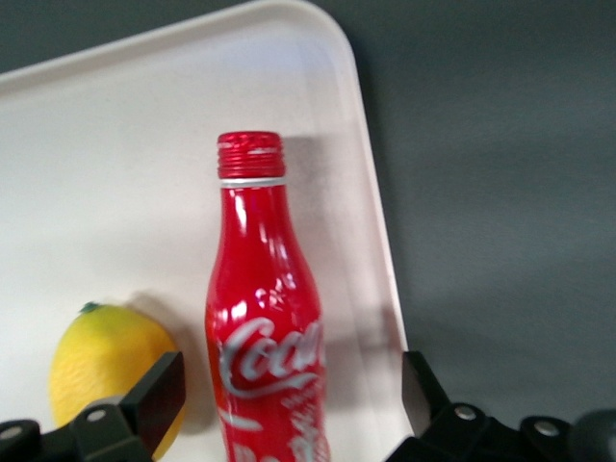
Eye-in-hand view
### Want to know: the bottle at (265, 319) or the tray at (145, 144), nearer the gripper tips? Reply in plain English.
My pick is the bottle.

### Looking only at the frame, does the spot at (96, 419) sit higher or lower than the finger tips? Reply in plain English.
In the frame, the spot at (96, 419) appears lower than the finger tips.

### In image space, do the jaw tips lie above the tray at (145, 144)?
No.

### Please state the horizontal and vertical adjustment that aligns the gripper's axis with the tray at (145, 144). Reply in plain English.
Move the gripper 0.075 m to the left and 0.092 m up.

